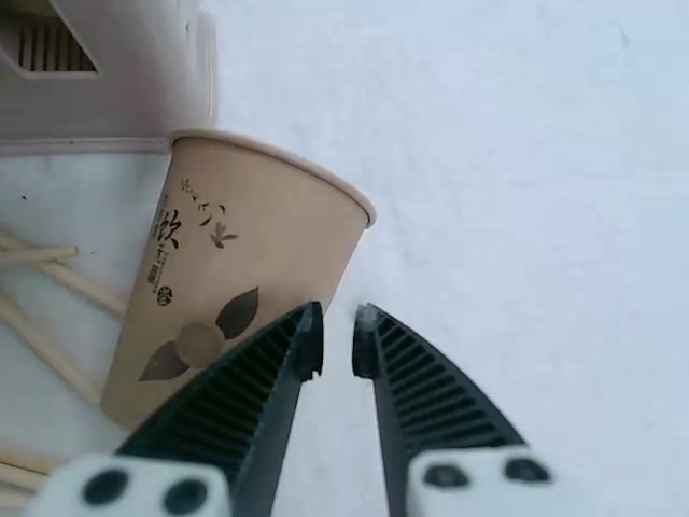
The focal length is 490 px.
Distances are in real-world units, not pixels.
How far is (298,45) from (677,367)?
0.709 feet

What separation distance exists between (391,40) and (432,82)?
27mm

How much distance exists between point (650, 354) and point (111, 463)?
0.703ft

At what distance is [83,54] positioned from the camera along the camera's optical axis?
0.143m

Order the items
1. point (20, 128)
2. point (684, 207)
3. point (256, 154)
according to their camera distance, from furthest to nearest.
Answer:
point (684, 207), point (20, 128), point (256, 154)

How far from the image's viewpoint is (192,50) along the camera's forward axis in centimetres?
17.6

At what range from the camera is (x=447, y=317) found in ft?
0.671

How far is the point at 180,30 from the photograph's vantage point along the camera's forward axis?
0.152m

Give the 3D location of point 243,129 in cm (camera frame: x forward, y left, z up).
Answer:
(21.1, 4.1, 5.3)

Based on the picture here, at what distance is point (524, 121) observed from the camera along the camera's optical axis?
223 mm

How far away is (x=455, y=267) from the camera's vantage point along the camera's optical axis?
208 millimetres

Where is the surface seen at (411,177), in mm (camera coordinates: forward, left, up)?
(214, -32, 33)

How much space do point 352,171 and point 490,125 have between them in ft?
0.219

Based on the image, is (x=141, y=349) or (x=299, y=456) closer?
(x=141, y=349)

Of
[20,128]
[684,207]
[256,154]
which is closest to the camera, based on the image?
[256,154]

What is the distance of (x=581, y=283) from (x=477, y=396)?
14.0cm

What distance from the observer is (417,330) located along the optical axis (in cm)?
20.3

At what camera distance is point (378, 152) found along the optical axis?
8.44 inches

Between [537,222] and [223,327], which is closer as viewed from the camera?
[223,327]

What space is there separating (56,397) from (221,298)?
0.329 ft

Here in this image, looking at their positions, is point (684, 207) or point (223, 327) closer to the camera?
point (223, 327)

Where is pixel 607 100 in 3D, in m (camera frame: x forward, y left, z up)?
(0.228, -0.125, 0.070)

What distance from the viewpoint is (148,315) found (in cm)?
14.1
